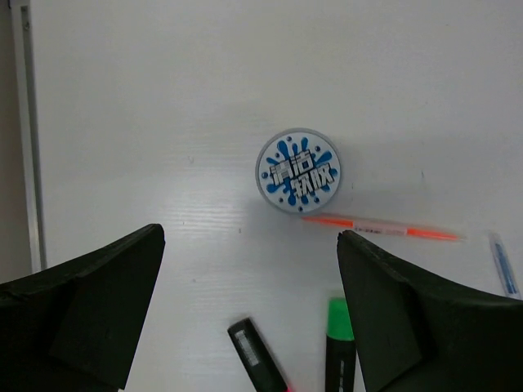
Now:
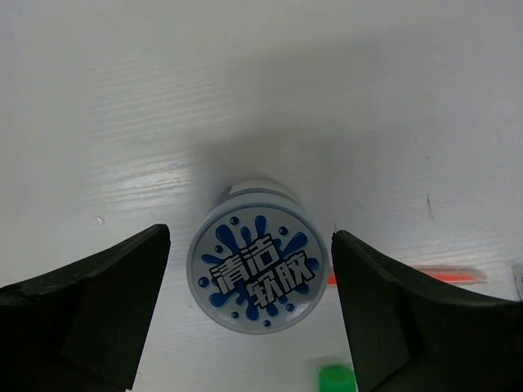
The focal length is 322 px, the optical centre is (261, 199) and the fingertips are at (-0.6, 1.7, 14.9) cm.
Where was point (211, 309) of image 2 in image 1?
[266, 194]
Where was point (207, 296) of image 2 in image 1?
[265, 185]
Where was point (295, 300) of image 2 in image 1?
[320, 196]
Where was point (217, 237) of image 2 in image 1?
[277, 147]
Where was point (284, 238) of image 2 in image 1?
[318, 153]
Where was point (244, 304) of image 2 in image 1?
[288, 193]
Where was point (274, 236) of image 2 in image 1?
[312, 151]
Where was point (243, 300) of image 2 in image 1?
[287, 190]
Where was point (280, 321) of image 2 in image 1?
[309, 208]
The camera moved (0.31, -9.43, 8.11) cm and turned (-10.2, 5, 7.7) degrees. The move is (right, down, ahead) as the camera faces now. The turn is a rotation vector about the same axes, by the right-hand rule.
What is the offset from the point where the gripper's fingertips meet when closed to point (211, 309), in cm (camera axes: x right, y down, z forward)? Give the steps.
Match in image 1: (266, 194)
Lens distortion: small
With the camera's turn undone = (266, 194) rotated by (10.2, -5, -7.7) degrees = (233, 137)
Parallax in y = 137 - 309 = -172 px
Pixels from centre = 137 - 199 = -62 px
Depth = (focal length × move down - pixels from centre × move ahead) / parallax = (322 × (-9.43) - (-62) × 8.11) / (-172) = (-3036.46 - (-502.82)) / (-172) = -2533.64 / (-172) = 14.7 cm
Right of the camera = (x - centre x) × depth / focal length = (211 - 261) × 14.7 / 322 = -2.3 cm
Down from the camera = (y - centre y) × depth / focal length = (309 - 199) × 14.7 / 322 = 5.0 cm
Offset = (right, down, depth) - fingertips = (-2.3, 5.0, 14.7) - (-0.6, 1.7, 14.9) = (-1.7, 3.3, -0.2) cm
Would closing now pinch that exact spot? no
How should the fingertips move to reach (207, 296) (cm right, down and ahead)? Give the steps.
Match in image 1: (265, 185)
Lens distortion: small
With the camera's turn undone = (265, 185) rotated by (10.2, -5, -7.7) degrees = (231, 128)
Parallax in y = 128 - 296 = -168 px
Pixels from centre = 128 - 199 = -71 px
Depth = (focal length × move down - pixels from centre × move ahead) / parallax = (322 × (-9.43) - (-71) × 8.11) / (-168) = (-3036.46 - (-575.81)) / (-168) = -2460.65 / (-168) = 14.6 cm
Right of the camera = (x - centre x) × depth / focal length = (207 - 261) × 14.6 / 322 = -2.4 cm
Down from the camera = (y - centre y) × depth / focal length = (296 - 199) × 14.6 / 322 = 4.4 cm
Offset = (right, down, depth) - fingertips = (-2.4, 4.4, 14.6) - (-0.6, 1.7, 14.9) = (-1.8, 2.7, -0.3) cm
Would closing now pinch that exact spot? maybe
